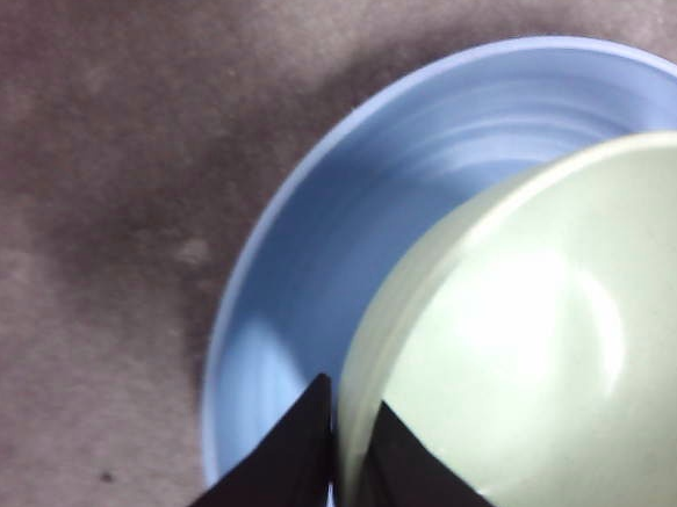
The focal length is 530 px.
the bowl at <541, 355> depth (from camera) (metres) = 0.153
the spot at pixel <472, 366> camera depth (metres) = 0.149
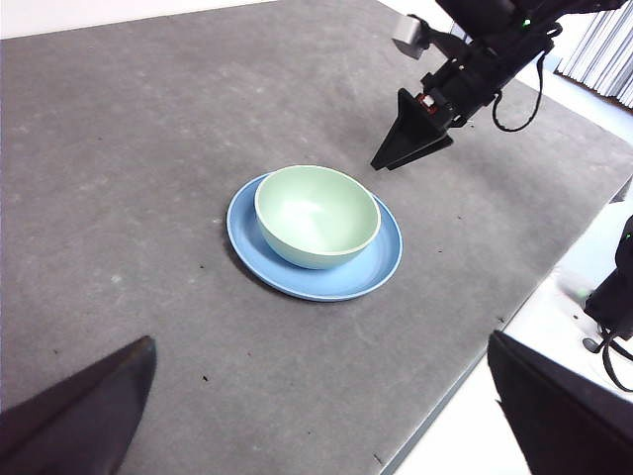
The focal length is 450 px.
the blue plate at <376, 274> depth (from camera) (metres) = 0.493
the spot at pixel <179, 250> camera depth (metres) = 0.472
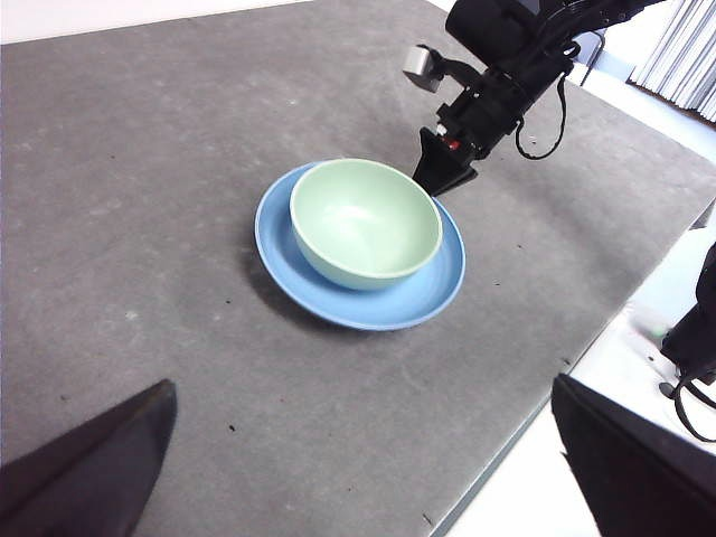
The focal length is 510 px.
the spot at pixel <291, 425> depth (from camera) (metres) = 0.394
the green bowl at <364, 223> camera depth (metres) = 0.531
